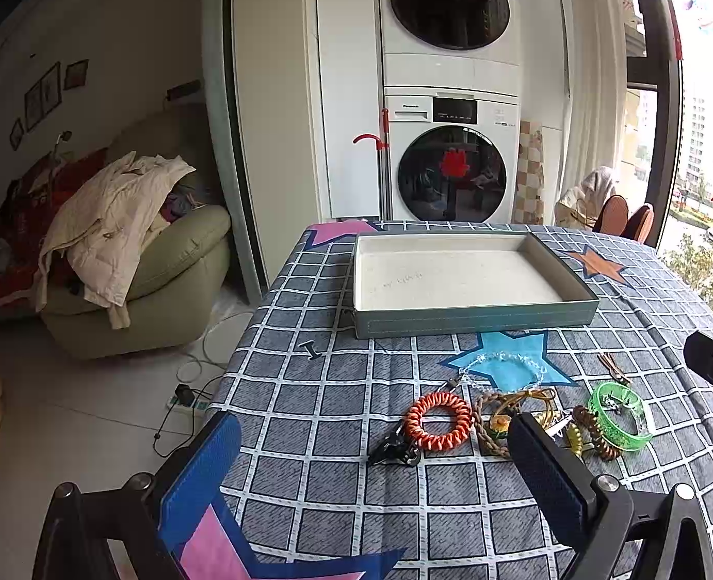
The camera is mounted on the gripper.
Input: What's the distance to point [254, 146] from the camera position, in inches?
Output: 40.2 inches
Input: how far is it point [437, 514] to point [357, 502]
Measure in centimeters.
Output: 5.5 centimeters
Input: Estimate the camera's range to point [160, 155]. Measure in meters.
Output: 1.198 meters
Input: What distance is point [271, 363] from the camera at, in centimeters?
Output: 30.8 centimeters
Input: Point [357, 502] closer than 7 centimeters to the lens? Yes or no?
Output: no
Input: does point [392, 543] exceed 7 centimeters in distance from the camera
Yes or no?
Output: yes
